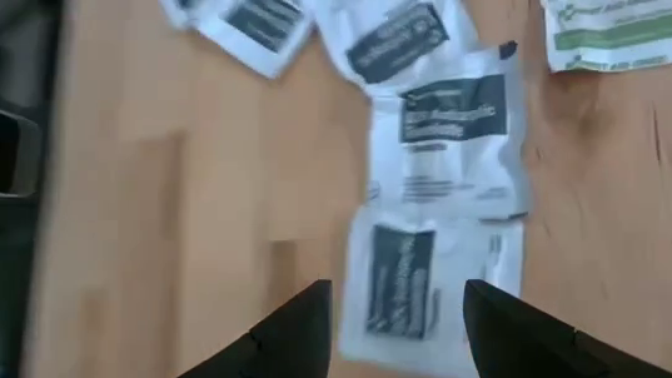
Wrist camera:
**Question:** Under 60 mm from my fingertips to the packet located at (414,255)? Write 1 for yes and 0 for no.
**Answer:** 1

